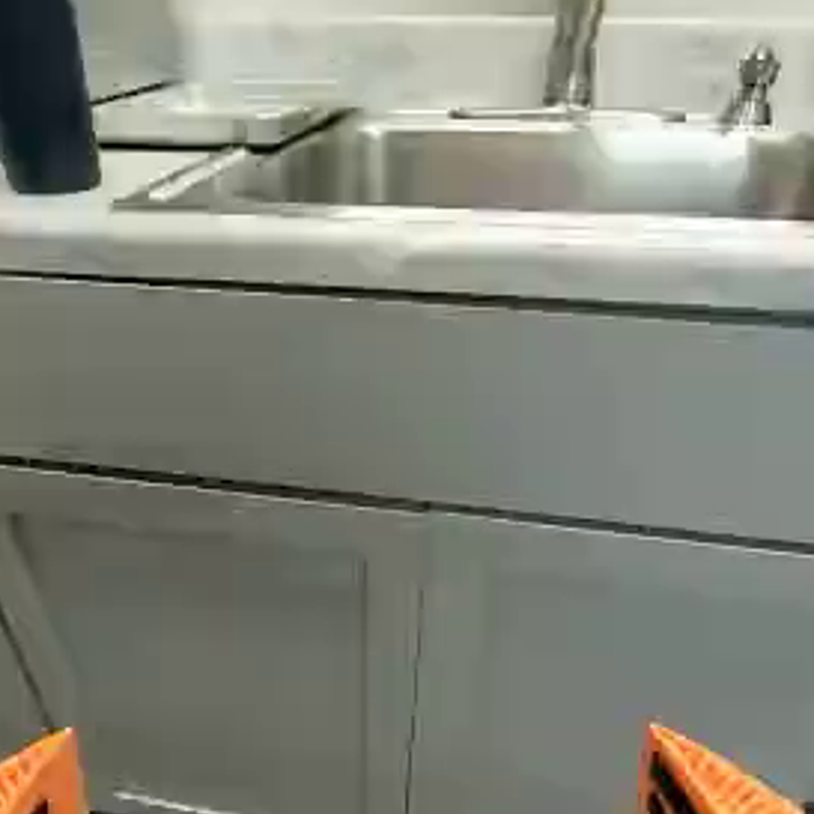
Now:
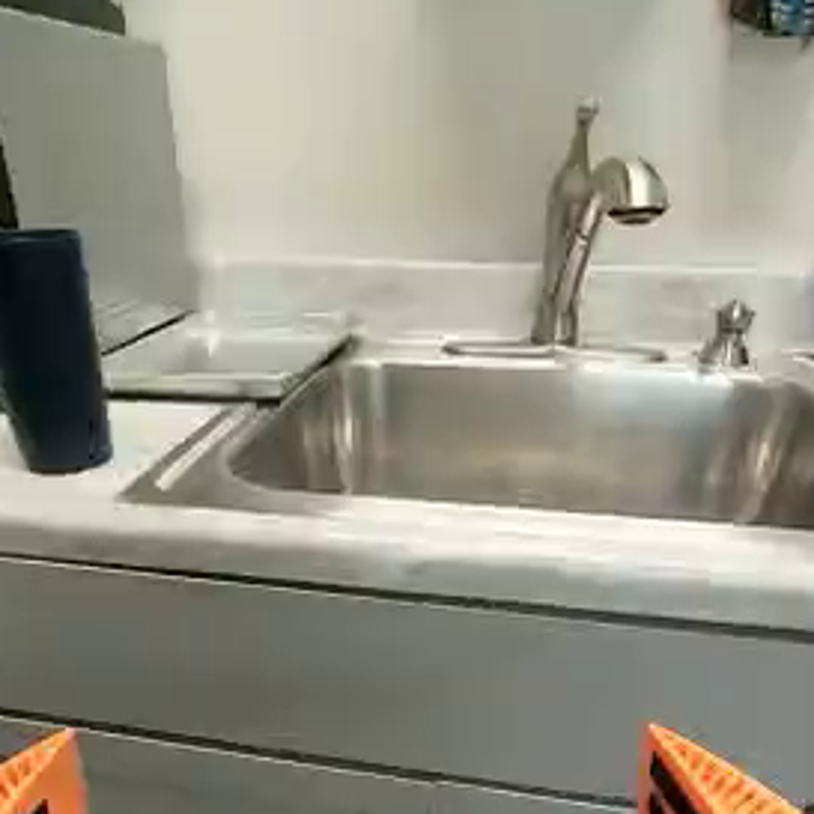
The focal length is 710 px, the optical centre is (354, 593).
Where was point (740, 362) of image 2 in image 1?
[764, 120]
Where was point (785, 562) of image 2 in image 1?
[788, 239]
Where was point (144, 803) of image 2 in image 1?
[150, 555]
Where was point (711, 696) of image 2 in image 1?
[706, 395]
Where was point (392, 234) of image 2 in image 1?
out of view
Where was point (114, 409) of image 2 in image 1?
[102, 152]
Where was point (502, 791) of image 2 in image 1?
[497, 518]
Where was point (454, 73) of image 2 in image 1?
out of view
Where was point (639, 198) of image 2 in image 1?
out of view
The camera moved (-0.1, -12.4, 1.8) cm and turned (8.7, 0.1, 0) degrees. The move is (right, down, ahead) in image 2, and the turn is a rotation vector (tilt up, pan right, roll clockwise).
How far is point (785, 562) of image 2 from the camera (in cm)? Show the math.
Match in image 1: (788, 239)
Lens distortion: small
Without the rotation = (788, 239) rotated by (-8.7, -0.1, 0) degrees = (760, 365)
Disparity in y = 365 - 562 = -197 px
Pixels from centre = 365 - 593 = -228 px
Depth = (focal length * move down - pixels from centre * move ahead) / disparity = (710 * (-12.4) - (-228) * 1.8) / (-197) = (-8804 - (-410.4)) / (-197) = -8393.6 / (-197) = 42.6 cm
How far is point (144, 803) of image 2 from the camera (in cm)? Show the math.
Match in image 1: (150, 555)
Lens distortion: small
Without the rotation = (150, 555) rotated by (-8.7, -0.1, 0) degrees = (148, 663)
Disparity in y = 663 - 803 = -140 px
Pixels from centre = 663 - 593 = 70 px
Depth = (focal length * move down - pixels from centre * move ahead) / disparity = (710 * (-12.4) - 70 * 1.8) / (-140) = (-8804 - 126) / (-140) = -8930 / (-140) = 63.8 cm
